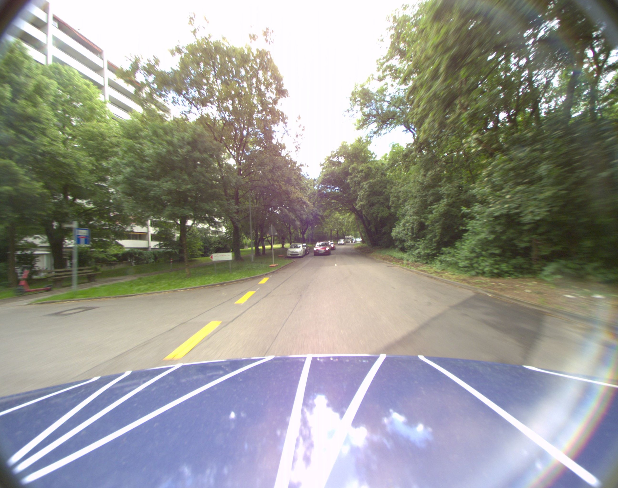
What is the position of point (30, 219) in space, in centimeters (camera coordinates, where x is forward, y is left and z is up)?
(1054, 1361, 130)

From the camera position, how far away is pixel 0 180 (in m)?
9.33

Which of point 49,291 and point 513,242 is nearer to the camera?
point 513,242

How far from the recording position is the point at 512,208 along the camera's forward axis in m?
7.01

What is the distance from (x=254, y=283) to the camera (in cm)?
991

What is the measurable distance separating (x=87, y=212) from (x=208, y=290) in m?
21.5

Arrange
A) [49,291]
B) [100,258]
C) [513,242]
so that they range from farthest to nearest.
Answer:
[100,258], [49,291], [513,242]

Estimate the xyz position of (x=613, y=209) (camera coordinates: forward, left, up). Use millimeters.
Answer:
(5004, -6993, 846)

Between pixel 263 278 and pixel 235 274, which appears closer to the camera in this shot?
pixel 263 278

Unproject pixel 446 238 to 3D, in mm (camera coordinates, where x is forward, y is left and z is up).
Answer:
(11529, -7255, 418)

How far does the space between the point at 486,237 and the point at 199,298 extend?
34.3ft

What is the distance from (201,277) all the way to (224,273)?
1.54m

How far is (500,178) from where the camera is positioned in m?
6.73

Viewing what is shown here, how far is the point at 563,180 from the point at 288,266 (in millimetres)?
13765

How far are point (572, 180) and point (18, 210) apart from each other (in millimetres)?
21349

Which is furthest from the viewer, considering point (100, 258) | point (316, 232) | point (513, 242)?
point (316, 232)

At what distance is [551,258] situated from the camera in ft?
23.6

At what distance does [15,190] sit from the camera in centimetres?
942

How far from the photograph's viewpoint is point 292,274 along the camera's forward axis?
1218cm

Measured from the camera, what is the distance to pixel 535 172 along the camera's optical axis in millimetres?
6461

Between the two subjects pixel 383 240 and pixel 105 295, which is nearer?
pixel 105 295

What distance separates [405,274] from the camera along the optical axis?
36.0 feet

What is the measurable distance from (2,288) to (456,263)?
2223 cm
